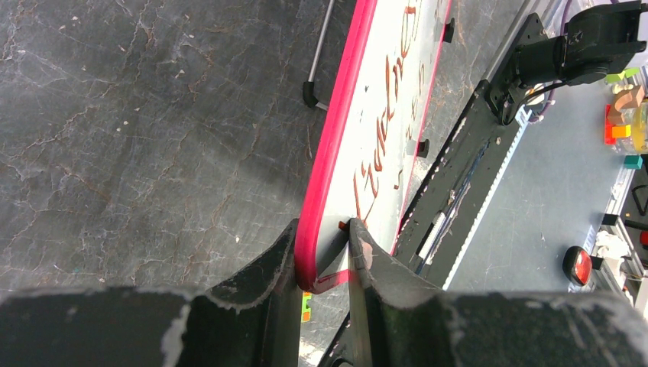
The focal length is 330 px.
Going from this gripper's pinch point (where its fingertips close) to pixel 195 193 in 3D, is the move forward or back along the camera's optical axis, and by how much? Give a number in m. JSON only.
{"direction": "forward", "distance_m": 0.133}

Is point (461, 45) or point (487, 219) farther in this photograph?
point (487, 219)

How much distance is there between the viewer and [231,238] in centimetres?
30.1

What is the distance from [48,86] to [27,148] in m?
0.045

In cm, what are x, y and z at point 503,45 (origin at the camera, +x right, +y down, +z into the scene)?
(27.1, -21.5, 50.7)

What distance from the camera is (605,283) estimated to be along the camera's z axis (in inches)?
27.97

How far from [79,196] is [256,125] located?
148 millimetres

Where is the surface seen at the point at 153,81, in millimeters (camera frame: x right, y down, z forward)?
(-140, -82, 262)

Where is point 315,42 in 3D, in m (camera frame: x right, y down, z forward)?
(-0.014, -0.145, 0.336)

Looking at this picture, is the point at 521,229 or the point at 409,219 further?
the point at 521,229

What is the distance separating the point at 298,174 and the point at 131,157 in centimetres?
14.6

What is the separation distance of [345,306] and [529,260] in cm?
39.2

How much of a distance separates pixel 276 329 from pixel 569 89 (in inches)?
29.96

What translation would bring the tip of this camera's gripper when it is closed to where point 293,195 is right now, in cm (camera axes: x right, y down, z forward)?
(-3.3, -0.8, 18.3)

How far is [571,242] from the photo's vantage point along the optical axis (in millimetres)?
660

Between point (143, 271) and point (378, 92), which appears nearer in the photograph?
point (378, 92)

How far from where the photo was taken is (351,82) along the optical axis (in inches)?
4.13

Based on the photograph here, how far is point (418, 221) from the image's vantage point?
0.428 m

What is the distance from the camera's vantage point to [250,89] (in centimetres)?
30.3

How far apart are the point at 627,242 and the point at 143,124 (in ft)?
3.190

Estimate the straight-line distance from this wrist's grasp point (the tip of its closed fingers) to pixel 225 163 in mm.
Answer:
175

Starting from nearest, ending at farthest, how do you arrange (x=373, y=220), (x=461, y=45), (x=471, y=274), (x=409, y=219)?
(x=373, y=220) < (x=409, y=219) < (x=461, y=45) < (x=471, y=274)

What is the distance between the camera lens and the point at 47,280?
23.3 cm

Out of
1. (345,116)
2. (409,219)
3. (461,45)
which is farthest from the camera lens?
(461,45)

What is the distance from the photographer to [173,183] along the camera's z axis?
273mm

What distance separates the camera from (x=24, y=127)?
0.223 metres

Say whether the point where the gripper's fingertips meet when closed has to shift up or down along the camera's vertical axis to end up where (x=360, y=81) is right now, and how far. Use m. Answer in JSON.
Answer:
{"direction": "up", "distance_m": 0.053}
